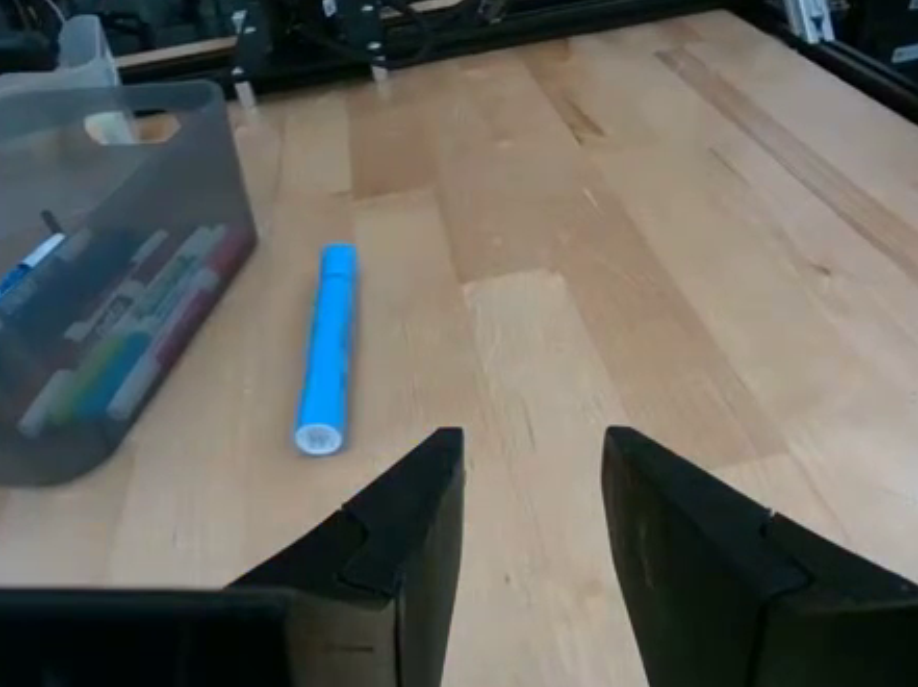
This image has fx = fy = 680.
Robot, how far forward along the gripper's axis is the light blue marker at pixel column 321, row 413 from your fingertips, in millimetres? Just the number.
124
How far must the arm move sideways so the gripper is aligned with the light blue marker, in millimetres? Just the number. Count right as positive.
-68
